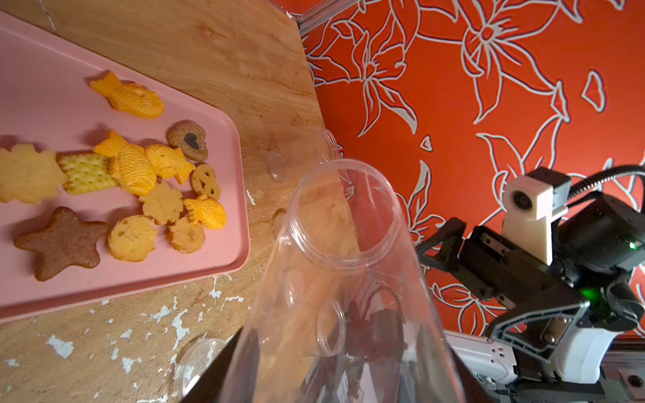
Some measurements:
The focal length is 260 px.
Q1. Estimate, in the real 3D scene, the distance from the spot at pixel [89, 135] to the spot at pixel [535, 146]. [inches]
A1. 33.0in

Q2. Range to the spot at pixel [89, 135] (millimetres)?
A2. 256mm

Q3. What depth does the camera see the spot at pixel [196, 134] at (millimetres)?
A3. 351mm

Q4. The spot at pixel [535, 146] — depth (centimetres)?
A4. 61.9cm

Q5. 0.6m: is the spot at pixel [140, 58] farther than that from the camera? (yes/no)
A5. no

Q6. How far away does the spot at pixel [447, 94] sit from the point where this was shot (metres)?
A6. 0.678m

